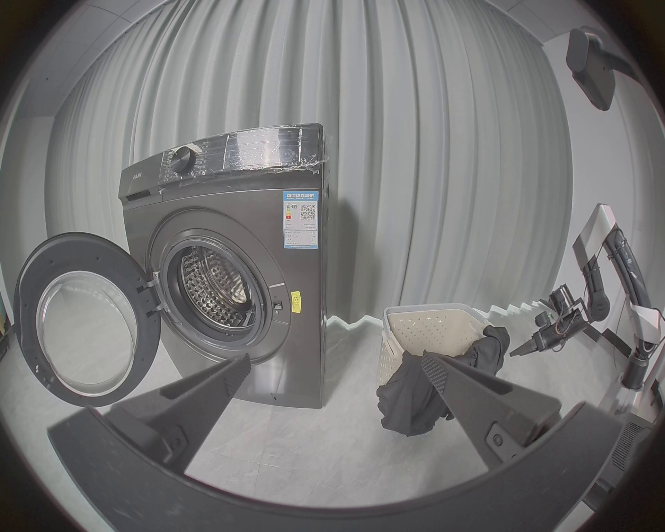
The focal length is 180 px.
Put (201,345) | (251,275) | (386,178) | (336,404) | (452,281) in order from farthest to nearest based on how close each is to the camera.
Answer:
(452,281) > (386,178) > (336,404) > (201,345) > (251,275)

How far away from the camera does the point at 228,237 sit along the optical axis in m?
0.353

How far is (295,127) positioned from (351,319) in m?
0.969

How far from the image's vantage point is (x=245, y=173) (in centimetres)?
29.3

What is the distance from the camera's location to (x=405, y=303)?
41.67 inches

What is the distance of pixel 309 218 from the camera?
0.329 meters

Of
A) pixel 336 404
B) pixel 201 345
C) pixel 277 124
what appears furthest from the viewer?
pixel 277 124

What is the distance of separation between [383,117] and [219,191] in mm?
897

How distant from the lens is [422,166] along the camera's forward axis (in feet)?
2.642

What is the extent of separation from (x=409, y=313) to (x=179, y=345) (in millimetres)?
827

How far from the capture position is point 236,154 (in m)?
0.283

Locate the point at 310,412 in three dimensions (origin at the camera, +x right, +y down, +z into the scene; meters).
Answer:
(-0.080, 0.538, 0.545)

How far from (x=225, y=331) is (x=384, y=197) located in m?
0.915

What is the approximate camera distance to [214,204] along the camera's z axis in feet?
1.045

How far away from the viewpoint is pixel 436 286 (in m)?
1.024

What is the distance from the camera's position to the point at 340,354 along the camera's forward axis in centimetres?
84.0

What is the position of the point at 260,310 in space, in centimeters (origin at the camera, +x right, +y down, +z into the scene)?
(-17.0, 10.7, 40.4)

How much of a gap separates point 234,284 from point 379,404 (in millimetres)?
714

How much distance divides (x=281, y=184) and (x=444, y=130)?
36.65 inches

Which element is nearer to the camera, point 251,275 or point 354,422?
point 251,275

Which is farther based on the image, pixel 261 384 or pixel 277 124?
pixel 277 124

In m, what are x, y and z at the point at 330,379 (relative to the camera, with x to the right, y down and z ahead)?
(-0.008, 0.489, 0.696)

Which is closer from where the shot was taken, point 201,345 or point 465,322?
point 201,345
